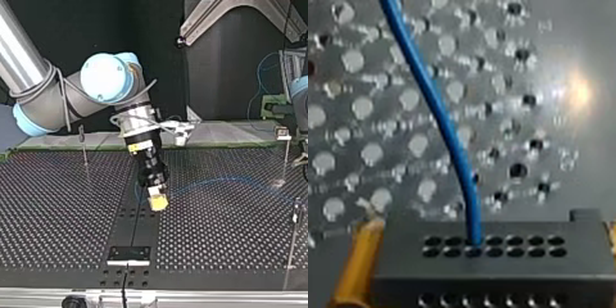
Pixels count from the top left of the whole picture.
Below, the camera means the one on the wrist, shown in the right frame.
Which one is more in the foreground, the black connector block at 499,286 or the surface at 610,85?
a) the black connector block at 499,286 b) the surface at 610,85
a
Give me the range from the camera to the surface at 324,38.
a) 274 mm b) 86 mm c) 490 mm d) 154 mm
a
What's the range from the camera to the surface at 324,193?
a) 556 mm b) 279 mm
b
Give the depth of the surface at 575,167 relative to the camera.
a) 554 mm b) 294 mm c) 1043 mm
b
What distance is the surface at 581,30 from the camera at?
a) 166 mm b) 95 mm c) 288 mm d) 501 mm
c
